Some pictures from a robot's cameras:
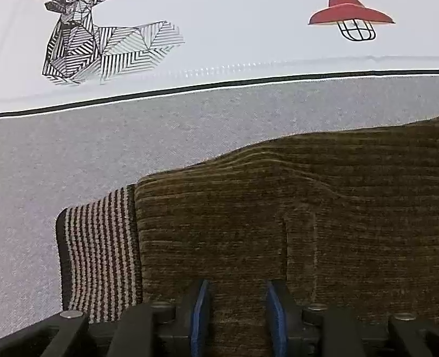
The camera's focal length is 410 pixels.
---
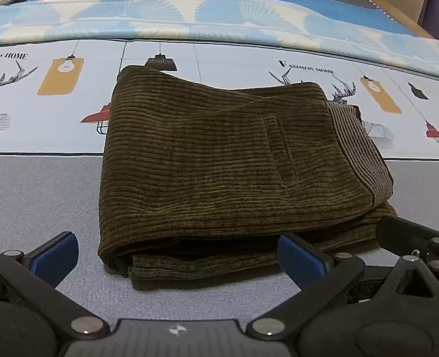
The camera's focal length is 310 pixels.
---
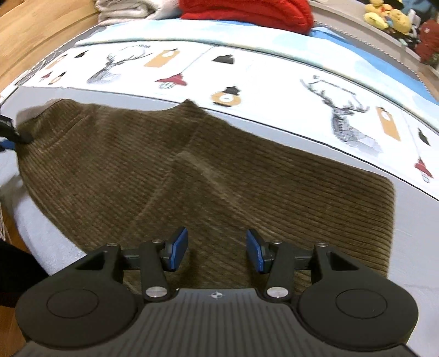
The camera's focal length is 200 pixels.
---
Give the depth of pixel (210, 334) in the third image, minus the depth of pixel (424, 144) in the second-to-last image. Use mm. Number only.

-447

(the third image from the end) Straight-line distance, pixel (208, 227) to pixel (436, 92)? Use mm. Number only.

218

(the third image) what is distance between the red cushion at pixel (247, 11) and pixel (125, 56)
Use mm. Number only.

510

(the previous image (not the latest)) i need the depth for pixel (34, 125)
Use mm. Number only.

358

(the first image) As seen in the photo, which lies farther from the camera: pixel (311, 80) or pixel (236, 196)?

pixel (311, 80)

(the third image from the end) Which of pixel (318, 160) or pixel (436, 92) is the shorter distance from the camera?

pixel (318, 160)

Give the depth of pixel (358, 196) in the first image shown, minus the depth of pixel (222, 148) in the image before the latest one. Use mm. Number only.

-100

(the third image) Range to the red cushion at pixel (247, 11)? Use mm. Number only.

594

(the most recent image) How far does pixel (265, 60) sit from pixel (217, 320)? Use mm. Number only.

573

